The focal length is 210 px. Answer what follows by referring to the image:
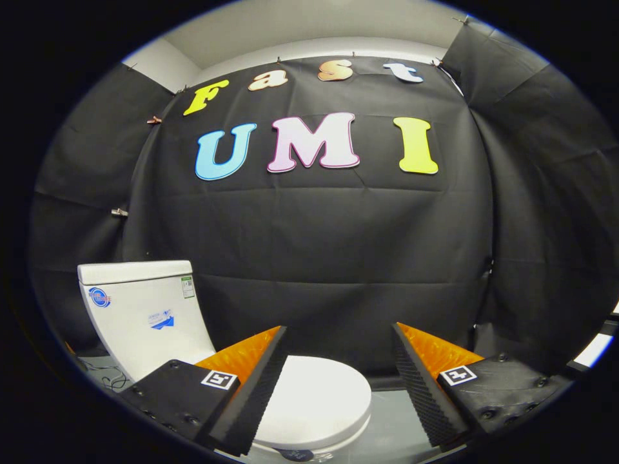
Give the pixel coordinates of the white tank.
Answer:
[143,309]

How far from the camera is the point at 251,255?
77.9cm

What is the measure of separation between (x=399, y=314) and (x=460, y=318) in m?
0.288

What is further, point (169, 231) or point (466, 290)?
point (169, 231)

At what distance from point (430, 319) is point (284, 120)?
1138 mm

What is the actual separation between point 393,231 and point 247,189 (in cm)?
58.5

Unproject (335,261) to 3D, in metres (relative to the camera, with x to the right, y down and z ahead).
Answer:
(0.090, 0.118, 0.721)

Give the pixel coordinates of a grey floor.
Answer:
[395, 425]

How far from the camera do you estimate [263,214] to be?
0.777 m

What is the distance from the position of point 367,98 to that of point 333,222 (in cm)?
67.1

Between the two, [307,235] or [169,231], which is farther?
[169,231]

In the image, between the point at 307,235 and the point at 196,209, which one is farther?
the point at 196,209

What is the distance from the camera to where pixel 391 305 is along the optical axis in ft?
2.210

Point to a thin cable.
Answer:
(106, 380)

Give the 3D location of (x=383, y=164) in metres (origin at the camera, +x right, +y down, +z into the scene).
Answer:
(0.265, -0.287, 0.691)

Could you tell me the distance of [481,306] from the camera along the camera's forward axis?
1.916 ft

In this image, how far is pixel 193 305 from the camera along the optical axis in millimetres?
481

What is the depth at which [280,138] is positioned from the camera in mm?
784

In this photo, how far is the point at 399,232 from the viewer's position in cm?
67.7

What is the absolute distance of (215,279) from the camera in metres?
0.803
